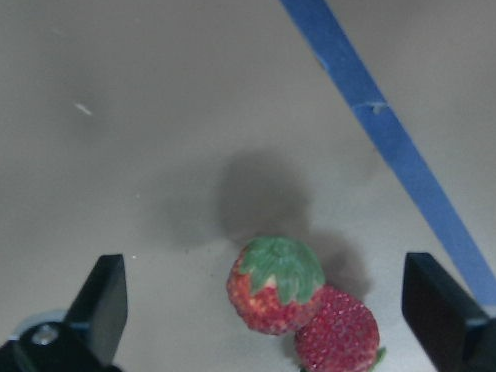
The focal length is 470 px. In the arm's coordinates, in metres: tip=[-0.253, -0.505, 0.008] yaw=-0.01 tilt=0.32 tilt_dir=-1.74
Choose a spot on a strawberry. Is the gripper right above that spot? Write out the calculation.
Strawberry: at (275, 281)
Going straight down, the gripper lands at: (262, 268)
Offset right in the image ~ 0.004 m
Offset up in the image ~ 0.004 m
Image right, in the arm's axes = (cos(yaw), sin(yaw)) = (cos(-0.01), sin(-0.01)) = (1.000, -0.010)
Image up, in the arm's axes = (-sin(yaw), cos(yaw)) = (0.010, 1.000)
Move = offset right * image right + offset up * image up = 0.004 * (1.000, -0.010) + 0.004 * (0.010, 1.000) = (0.004, 0.004) m
Target = tip + move = (-0.253, -0.505) + (0.004, 0.004) = (-0.249, -0.501) m
Length of the move = sqrt(0.004**2 + 0.004**2) = 0.006 m
Lined up (within 0.02 m)? 0.006 < 0.02, so yes
